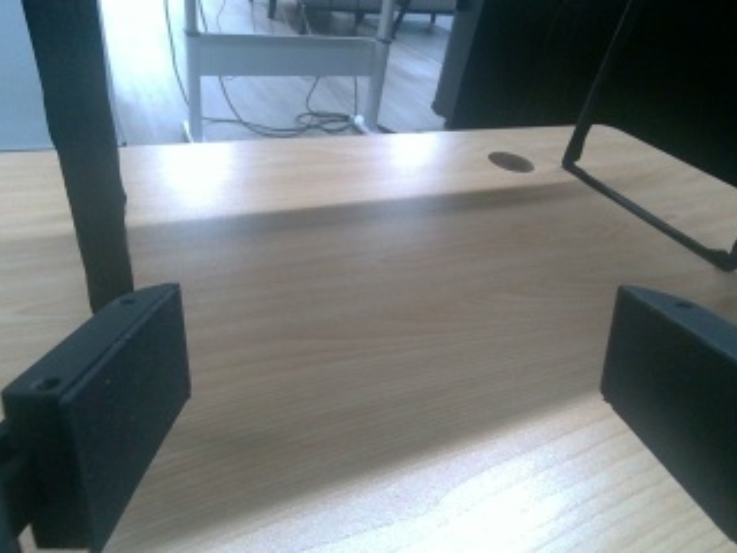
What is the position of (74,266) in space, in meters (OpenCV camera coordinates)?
(-0.155, -0.005, 0.257)

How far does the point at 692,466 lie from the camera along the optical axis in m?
0.086

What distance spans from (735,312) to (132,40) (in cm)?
328.9

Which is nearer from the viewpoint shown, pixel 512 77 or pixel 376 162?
pixel 376 162

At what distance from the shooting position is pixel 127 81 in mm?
2270

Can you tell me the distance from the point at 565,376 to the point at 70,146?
9.00 inches

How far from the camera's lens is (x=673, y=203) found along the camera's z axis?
1.468 ft

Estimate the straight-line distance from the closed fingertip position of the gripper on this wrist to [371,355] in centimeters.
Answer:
13.0

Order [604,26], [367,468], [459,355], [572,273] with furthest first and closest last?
[604,26]
[572,273]
[459,355]
[367,468]

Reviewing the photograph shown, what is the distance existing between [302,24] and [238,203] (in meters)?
3.281

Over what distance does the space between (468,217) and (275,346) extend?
0.194m

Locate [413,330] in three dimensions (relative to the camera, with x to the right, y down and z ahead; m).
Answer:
(0.023, 0.028, 0.260)

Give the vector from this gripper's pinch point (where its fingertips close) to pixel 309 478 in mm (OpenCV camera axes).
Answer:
(-28, 67, 69)

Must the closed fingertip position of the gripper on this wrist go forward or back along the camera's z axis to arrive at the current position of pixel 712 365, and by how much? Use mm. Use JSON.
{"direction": "back", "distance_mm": 33}

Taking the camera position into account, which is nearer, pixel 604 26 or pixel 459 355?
pixel 459 355

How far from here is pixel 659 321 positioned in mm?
92

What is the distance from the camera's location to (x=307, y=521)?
6.67 inches

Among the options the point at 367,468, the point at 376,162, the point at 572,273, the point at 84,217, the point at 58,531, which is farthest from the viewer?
the point at 376,162

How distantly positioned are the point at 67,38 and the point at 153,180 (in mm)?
254

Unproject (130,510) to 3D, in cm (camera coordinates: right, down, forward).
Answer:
(-7.9, 7.8, 16.3)

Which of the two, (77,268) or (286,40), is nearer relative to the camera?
(77,268)

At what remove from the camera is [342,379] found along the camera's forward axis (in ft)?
0.738

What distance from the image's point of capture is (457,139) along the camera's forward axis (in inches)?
19.70

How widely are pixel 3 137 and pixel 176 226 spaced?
1441mm

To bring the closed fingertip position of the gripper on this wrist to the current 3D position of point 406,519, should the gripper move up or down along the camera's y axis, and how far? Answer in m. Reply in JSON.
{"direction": "down", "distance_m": 0.078}

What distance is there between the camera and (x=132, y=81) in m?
2.277

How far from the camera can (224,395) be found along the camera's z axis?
0.208 meters
